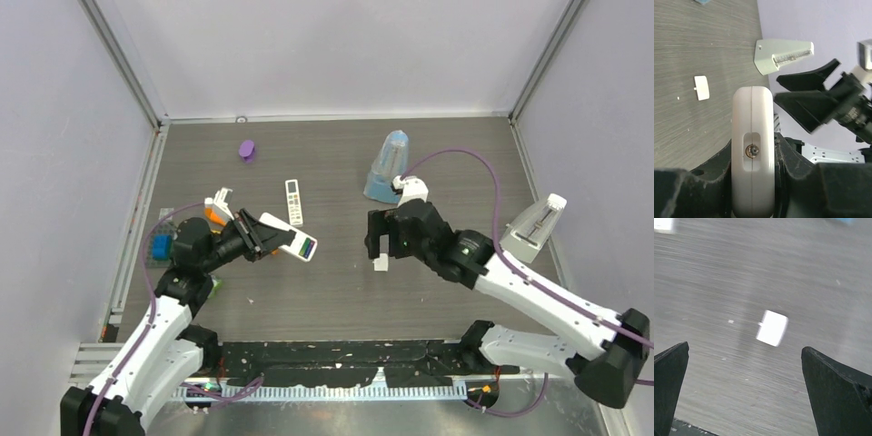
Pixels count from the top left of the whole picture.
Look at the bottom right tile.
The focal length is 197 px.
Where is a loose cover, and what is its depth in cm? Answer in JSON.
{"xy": [772, 328], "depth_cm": 30.8}
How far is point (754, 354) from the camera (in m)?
0.315
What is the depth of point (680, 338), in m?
0.338
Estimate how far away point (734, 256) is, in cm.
31.8
